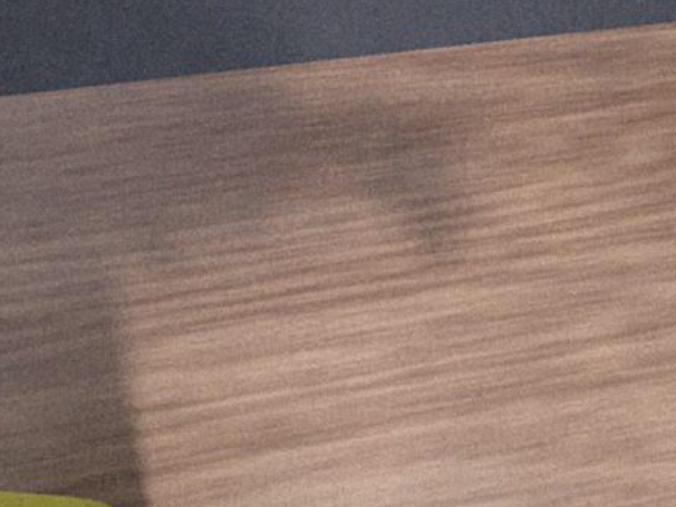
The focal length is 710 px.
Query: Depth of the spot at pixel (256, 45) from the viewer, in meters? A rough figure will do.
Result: ~0.25m
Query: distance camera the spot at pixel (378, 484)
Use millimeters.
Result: ~211mm
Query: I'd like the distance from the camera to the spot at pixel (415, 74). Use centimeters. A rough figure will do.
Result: ~25cm
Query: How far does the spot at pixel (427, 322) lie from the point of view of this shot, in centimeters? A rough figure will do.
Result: ~22cm
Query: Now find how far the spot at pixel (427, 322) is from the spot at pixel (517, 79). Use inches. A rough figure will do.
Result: ~4in
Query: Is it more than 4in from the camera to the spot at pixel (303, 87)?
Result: yes
